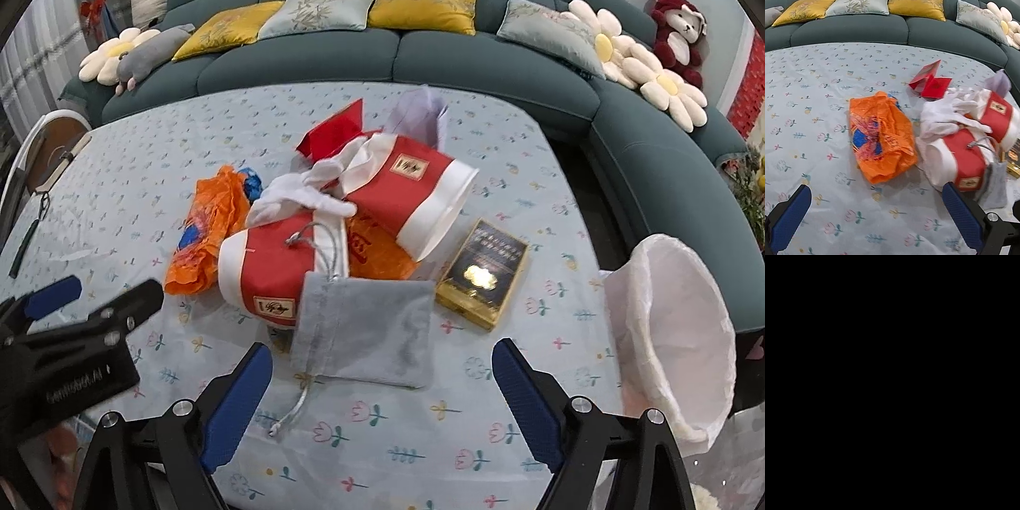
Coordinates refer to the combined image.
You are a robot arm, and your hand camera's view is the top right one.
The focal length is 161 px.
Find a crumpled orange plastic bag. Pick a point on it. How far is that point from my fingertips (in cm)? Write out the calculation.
Where the fingertips would meet: at (875, 179), depth ~ 13.1 cm
Crumpled orange plastic bag: at (882, 134), depth ~ 22.4 cm
Ahead = object depth - fingertip depth = 22.4 - 13.1 = 9.3 cm
Right of the fingertips ~ 1.0 cm
Down from the fingertips ~ -3.8 cm
Straight-line distance = sqrt(ahead**2 + right**2 + down**2) = sqrt(9.3**2 + 1.0**2 + (-3.8)**2) = 10.1 cm
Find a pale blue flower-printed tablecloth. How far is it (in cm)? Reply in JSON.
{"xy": [775, 129], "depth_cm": 24.8}
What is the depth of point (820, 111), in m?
0.273
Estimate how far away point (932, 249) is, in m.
0.151
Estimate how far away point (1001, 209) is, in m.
0.172
